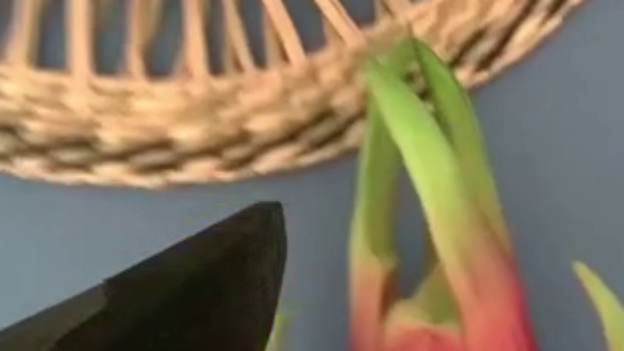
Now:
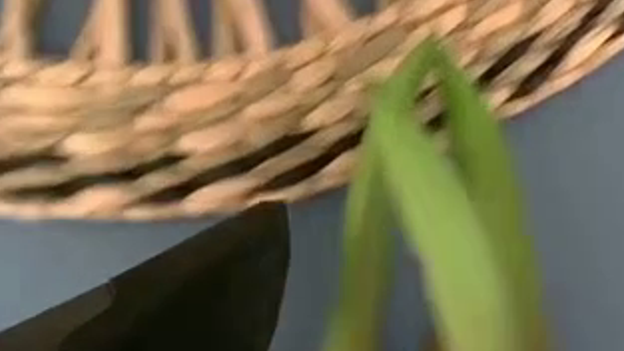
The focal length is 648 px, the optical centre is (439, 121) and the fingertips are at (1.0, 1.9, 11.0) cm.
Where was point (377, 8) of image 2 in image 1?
[376, 20]
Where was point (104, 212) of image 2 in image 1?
[203, 176]
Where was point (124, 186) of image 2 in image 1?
[213, 157]
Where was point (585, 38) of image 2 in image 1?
[524, 24]
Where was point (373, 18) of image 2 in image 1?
[373, 27]
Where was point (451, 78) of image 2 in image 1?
[426, 59]
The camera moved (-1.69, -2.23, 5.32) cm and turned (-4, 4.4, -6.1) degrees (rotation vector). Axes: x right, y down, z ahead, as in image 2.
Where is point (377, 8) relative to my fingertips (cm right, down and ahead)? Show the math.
Same point in image 1: (376, 20)
Lens distortion: small
Without the rotation = (376, 20) rotated by (4, -4.4, 6.1) degrees = (338, -37)
Disparity in y = -37 - 8 = -45 px
Pixels from centre = -37 - 121 = -158 px
Depth = (focal length * move down - pixels from centre * move ahead) / disparity = (648 * (-2.23) - (-158) * 5.32) / (-45) = (-1445.04 - (-840.56)) / (-45) = -604.48 / (-45) = 13.4 cm
Right of the camera = (x - centre x) * depth / focal length = (377 - 439) * 13.4 / 648 = -1.3 cm
Down from the camera = (y - centre y) * depth / focal length = (8 - 121) * 13.4 / 648 = -2.3 cm
From the fingertips = (right, down, depth) - fingertips = (-1.3, -2.3, 13.4) - (1.0, 1.9, 11.0) = (-2.3, -4.2, 2.4) cm
Would closing now pinch that exact spot? no
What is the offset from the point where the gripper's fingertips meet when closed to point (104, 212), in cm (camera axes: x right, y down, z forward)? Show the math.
Same point in image 1: (203, 176)
Lens distortion: small
Without the rotation = (203, 176) rotated by (4, -4.4, 6.1) degrees = (143, 103)
Disparity in y = 103 - 212 = -109 px
Pixels from centre = 103 - 121 = -18 px
Depth = (focal length * move down - pixels from centre * move ahead) / disparity = (648 * (-2.23) - (-18) * 5.32) / (-109) = (-1445.04 - (-95.76)) / (-109) = -1349.28 / (-109) = 12.4 cm
Right of the camera = (x - centre x) * depth / focal length = (104 - 439) * 12.4 / 648 = -6.4 cm
Down from the camera = (y - centre y) * depth / focal length = (212 - 121) * 12.4 / 648 = 1.7 cm
From the fingertips = (right, down, depth) - fingertips = (-6.4, 1.7, 12.4) - (1.0, 1.9, 11.0) = (-7.4, -0.2, 1.4) cm
Would closing now pinch that exact spot? no
